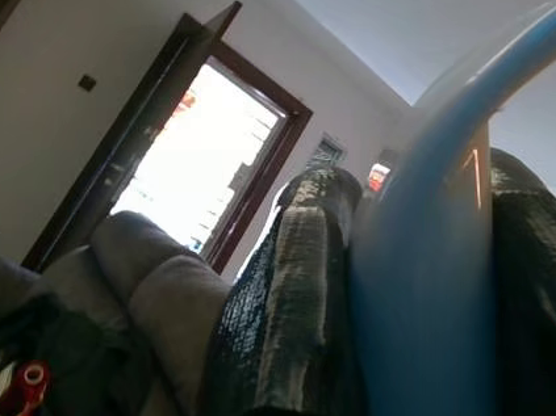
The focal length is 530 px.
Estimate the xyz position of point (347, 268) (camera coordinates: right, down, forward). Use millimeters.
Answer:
(9, 8, 69)

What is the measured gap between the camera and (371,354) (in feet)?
0.220

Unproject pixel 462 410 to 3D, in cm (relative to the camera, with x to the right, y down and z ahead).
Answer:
(2.2, 2.5, 6.6)

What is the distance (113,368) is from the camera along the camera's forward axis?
3.069 ft

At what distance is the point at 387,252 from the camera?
0.066 m

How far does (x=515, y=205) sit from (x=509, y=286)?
11 mm

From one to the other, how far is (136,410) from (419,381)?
0.936 m

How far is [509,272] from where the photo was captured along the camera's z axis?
6.2cm

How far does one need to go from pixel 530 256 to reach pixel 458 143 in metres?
0.016

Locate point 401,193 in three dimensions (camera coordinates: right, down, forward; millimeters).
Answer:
(15, -2, 65)

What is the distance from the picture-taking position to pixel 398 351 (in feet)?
0.217

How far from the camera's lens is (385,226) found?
0.066 m

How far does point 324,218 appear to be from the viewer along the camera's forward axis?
7.4 cm

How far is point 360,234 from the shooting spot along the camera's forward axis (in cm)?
6.9

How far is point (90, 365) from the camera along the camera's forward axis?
921 mm
